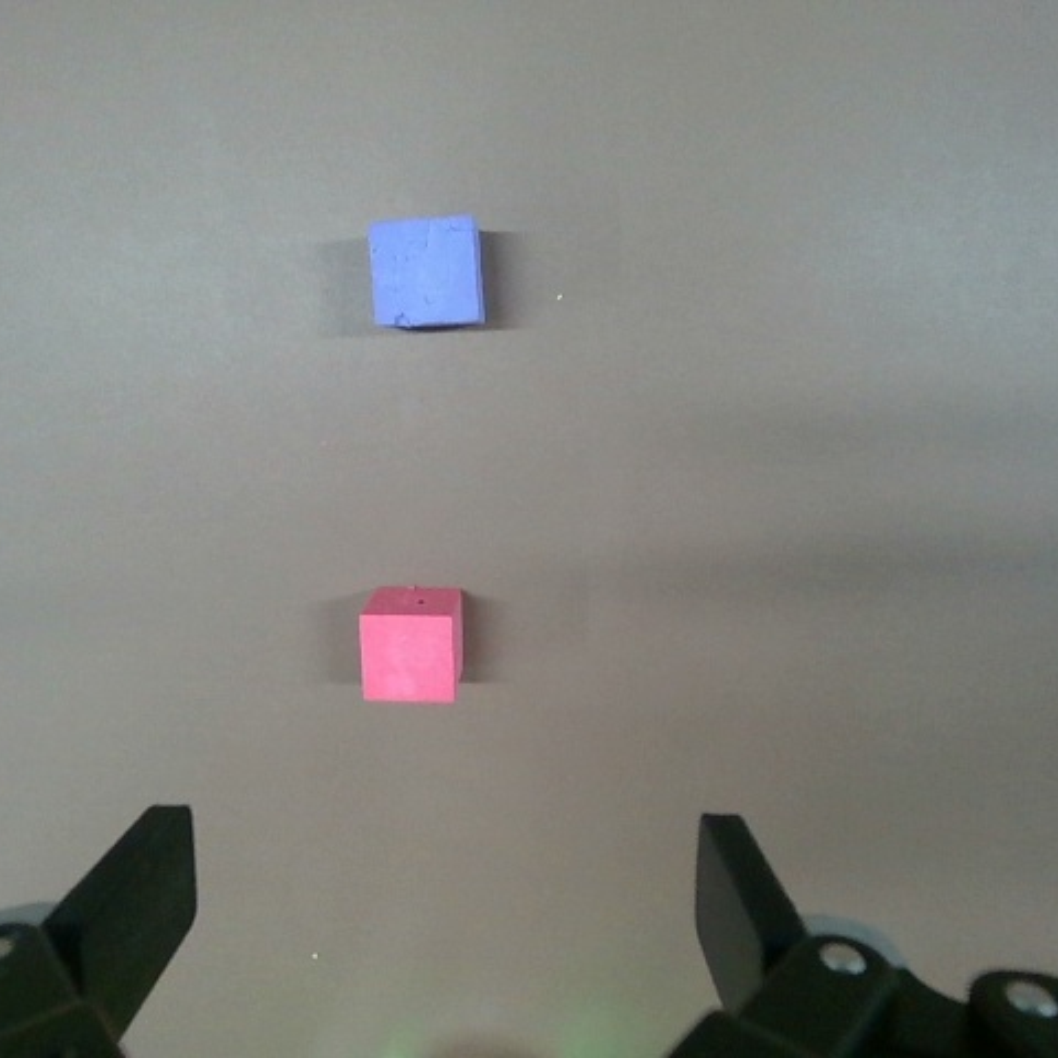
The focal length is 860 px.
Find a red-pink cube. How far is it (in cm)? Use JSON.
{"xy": [411, 644], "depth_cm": 54.4}
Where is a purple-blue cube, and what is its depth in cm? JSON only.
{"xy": [430, 274], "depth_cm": 49.0}
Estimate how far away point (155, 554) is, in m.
0.600
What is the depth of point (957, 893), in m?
0.632
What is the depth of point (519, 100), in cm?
52.2
